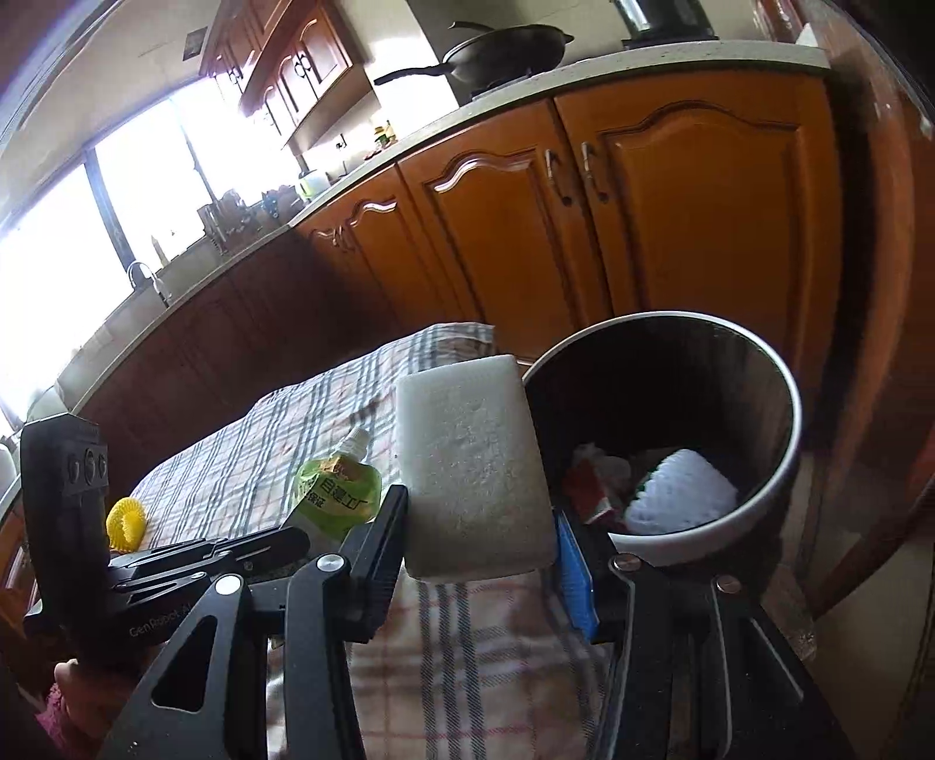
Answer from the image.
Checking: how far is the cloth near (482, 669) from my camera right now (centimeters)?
13.5 cm
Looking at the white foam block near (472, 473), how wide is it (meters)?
0.046 m
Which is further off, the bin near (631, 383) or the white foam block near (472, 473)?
the bin
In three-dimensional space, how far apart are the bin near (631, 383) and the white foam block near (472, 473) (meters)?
0.239 m
